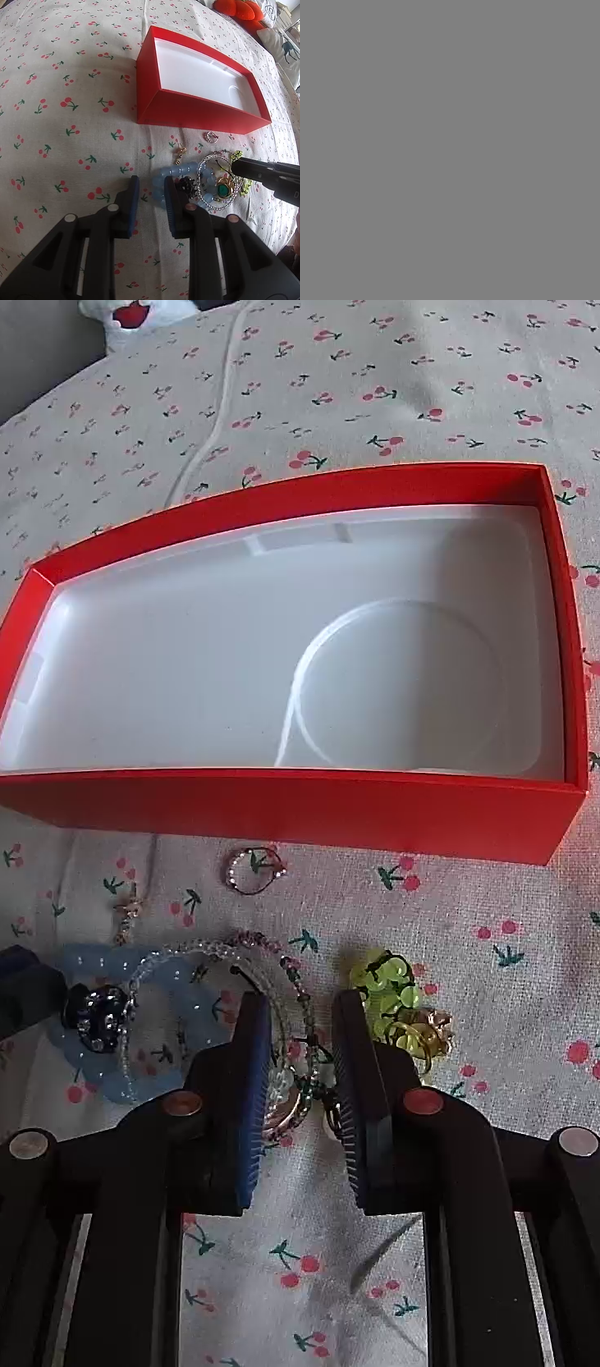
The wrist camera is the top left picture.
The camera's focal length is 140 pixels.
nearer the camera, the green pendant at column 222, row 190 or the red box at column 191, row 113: The red box.
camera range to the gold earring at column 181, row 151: 5.7 in.
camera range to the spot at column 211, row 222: 2.5 in.
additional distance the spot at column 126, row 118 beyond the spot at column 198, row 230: 2.8 in.
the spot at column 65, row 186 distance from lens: 3.9 in.
